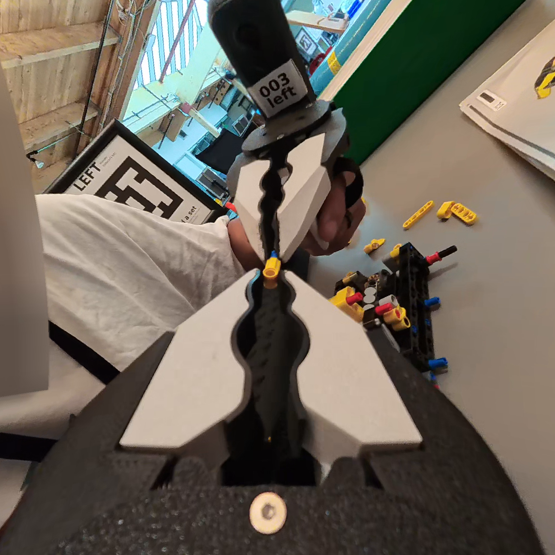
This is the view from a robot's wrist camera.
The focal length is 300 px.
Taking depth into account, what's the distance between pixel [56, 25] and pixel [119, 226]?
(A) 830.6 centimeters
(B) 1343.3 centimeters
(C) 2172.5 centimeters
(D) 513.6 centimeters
D
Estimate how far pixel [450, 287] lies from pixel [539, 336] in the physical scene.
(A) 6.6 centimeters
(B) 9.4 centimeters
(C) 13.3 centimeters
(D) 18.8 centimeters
A
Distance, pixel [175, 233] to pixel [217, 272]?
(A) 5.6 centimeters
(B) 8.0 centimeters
B
